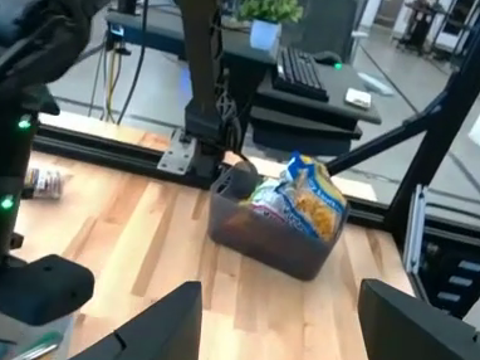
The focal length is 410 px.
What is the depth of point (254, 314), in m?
0.52
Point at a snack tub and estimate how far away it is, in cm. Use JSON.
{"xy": [268, 241], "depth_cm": 58.3}
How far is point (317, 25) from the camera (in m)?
1.88
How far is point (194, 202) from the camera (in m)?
0.69
